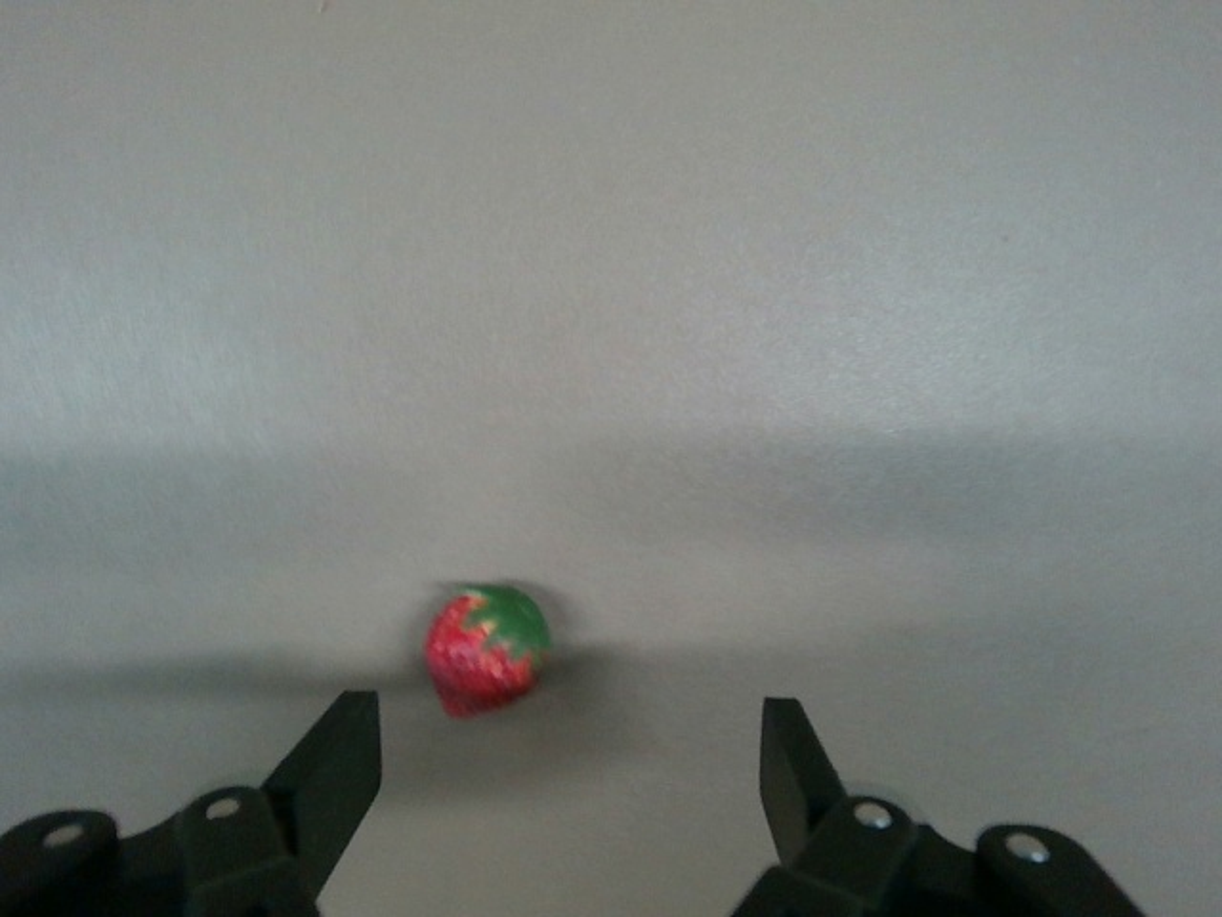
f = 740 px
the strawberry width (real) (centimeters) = 3.2
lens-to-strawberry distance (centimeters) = 19.3
